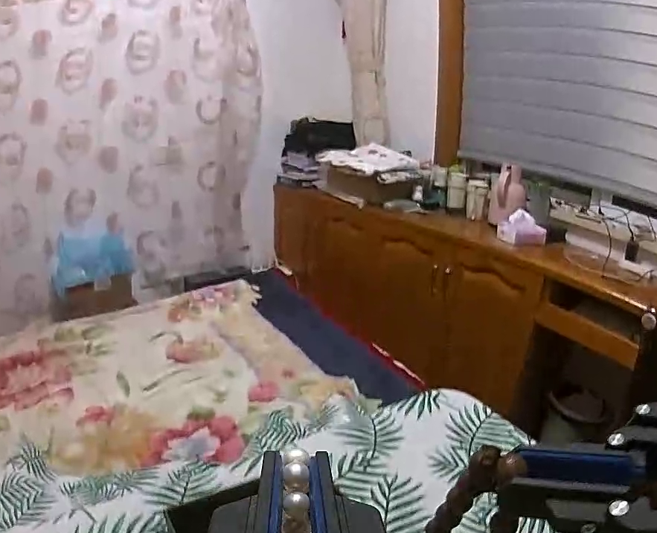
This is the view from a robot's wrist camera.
Question: Is it pixel [201, 328] or pixel [303, 288] that's closer to the camera?
Answer: pixel [201, 328]

Question: Need depth of pixel [520, 59] from the camera. Use m. No need to be exact. Digits only.
Answer: 1.7

Question: Estimate the distance from the camera to pixel [648, 114]. Use m. No need to be exact. Digits only.
Answer: 1.3

